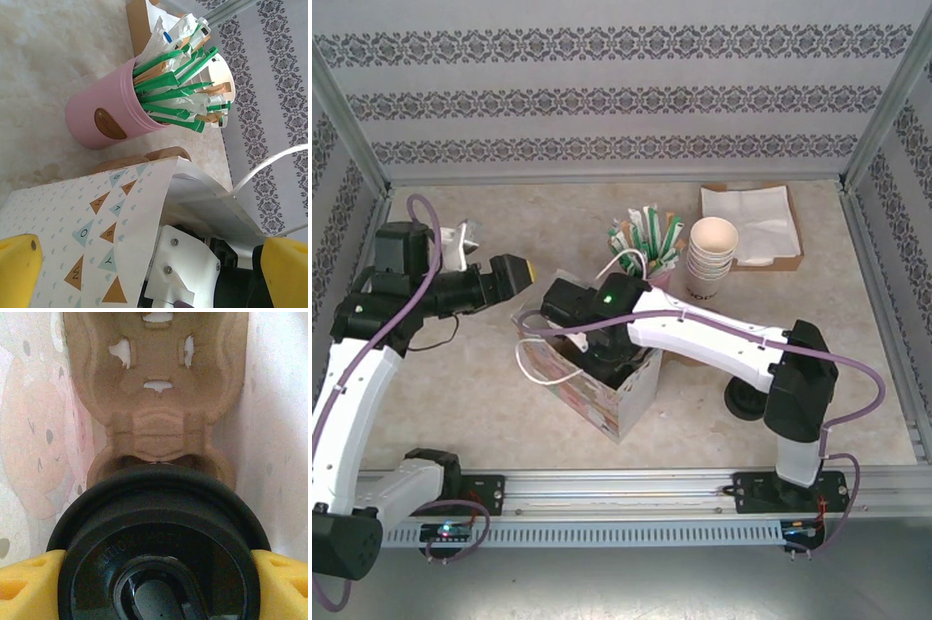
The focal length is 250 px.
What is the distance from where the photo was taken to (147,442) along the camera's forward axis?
0.567 feet

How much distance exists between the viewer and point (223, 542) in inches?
2.85

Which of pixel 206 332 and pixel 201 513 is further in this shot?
pixel 206 332

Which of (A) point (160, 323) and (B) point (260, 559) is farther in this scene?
(A) point (160, 323)

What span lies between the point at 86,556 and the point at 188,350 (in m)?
0.16

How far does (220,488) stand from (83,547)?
0.154ft

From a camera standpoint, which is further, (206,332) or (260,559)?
(206,332)

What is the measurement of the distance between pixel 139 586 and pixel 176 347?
0.541ft

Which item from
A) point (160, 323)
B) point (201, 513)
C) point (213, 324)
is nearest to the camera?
point (201, 513)

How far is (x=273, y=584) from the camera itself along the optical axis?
0.07 m

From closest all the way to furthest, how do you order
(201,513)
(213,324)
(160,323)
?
(201,513), (213,324), (160,323)

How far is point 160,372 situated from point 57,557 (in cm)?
15.0

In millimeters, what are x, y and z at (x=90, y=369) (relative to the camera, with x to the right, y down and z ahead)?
(-40, -61, 159)

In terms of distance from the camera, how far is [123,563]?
0.07 metres

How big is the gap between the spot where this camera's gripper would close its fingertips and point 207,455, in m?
0.10

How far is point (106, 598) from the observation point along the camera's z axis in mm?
77

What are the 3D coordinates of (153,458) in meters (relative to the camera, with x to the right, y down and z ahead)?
(0.000, -0.005, 0.179)

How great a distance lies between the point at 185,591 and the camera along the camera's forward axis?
0.244ft

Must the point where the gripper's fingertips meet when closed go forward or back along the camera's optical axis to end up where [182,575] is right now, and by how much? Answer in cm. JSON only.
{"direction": "back", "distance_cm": 1.9}

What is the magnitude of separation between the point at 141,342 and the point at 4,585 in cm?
17.0

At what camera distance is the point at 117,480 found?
83 mm

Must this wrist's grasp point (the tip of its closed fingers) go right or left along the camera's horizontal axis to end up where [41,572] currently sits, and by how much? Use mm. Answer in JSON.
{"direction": "left", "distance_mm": 35}

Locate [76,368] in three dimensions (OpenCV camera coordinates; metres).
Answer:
(-0.048, -0.060, 0.156)

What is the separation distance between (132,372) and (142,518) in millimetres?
146

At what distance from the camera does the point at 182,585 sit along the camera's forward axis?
0.244 feet

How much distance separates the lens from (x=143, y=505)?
0.242ft

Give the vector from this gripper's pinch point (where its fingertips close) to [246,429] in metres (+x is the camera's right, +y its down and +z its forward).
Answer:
(0.057, -0.060, 0.068)
